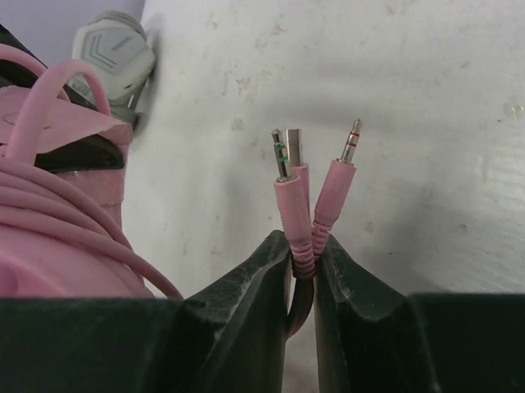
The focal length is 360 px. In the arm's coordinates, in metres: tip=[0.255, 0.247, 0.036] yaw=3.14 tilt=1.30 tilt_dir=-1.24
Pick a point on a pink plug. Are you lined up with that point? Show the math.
Pink plug: pixel (340, 174)
Where the gripper would land if it went straight down: (351, 246)
Error right in the picture ≈ 0.034 m (measured in the arm's xy plane; from this camera angle, the point appears left of the landing spot)
Error up in the picture ≈ 0.017 m
Picture right, in the arm's axes = (cos(yaw), sin(yaw)) = (cos(3.14), sin(3.14)) = (-1.000, 0.002)
Picture up, in the arm's axes = (-sin(yaw), cos(yaw)) = (-0.002, -1.000)
Move = error right · picture right + error up · picture up = 0.034 · (-1.000, 0.002) + 0.017 · (-0.002, -1.000) = (-0.034, -0.017) m
New position = tip + move = (0.255, 0.247) + (-0.034, -0.017) = (0.221, 0.230) m
Length of the move = √((-0.034)² + (-0.017)²) = 0.038 m
Lined up (within 0.02 m)? 0.038 ≥ 0.02, so no
